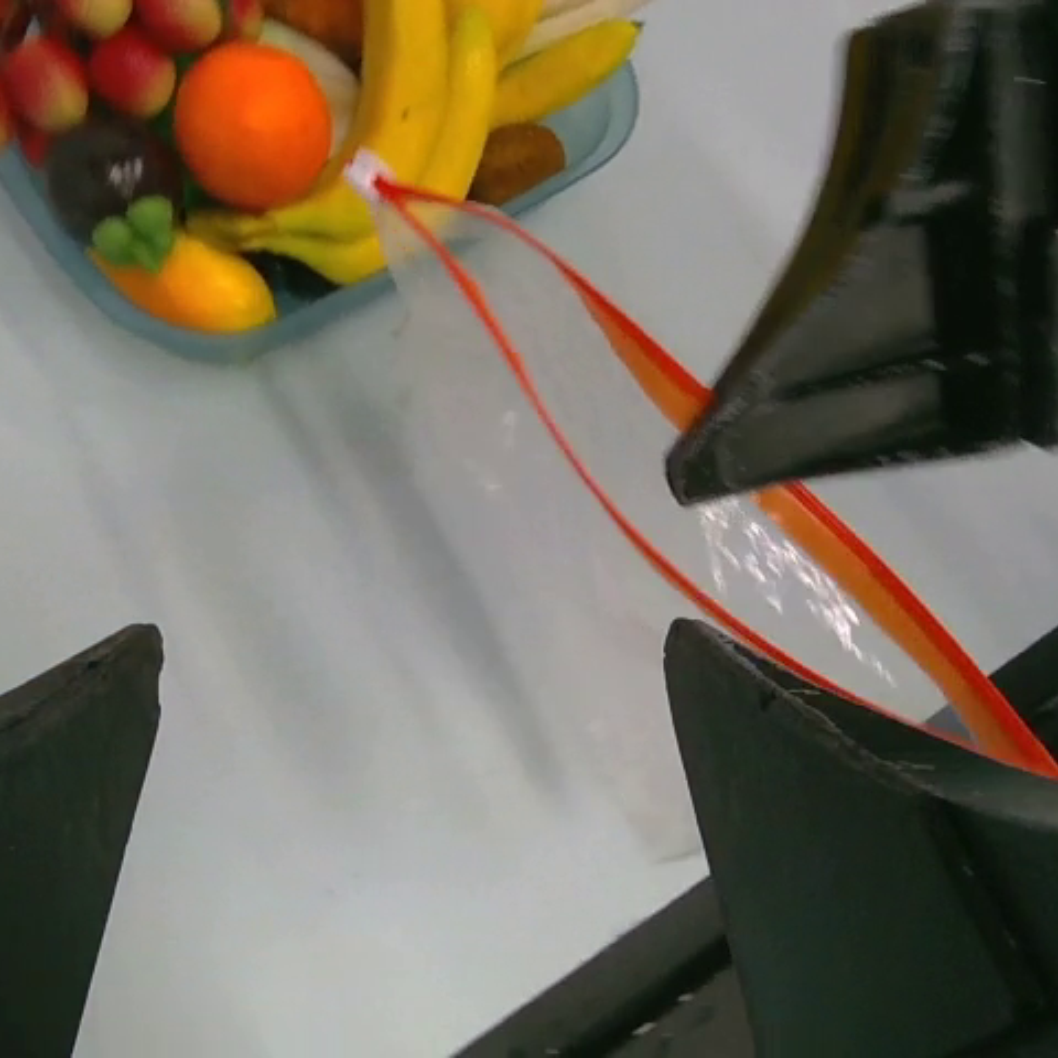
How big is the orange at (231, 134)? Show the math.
Actual size: about 7.4 cm
Endpoints: (183, 159), (319, 91)
Apparent size = sqrt((319 - 183)^2 + (159 - 91)^2) = 152 px
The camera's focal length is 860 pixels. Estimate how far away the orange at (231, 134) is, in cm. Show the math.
Distance from the camera = focal length * actual size / apparent size = 860 * 7.4 / 152 = 41.9 cm
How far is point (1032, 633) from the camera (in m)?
0.547
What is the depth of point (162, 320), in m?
0.428
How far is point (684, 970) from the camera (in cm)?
45.3
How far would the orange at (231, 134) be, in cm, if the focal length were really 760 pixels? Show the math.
Distance from the camera = focal length * actual size / apparent size = 760 * 7.4 / 152 = 37.0 cm
